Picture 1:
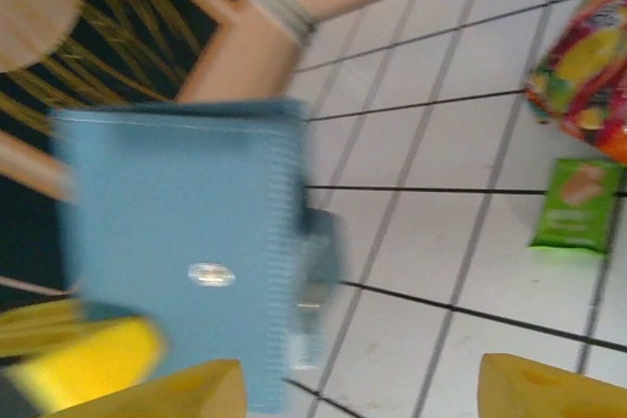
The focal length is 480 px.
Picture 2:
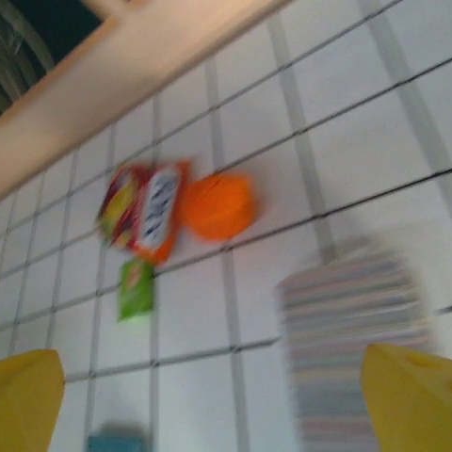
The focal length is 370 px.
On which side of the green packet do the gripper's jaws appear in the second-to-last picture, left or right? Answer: left
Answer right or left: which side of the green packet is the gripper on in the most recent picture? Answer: right
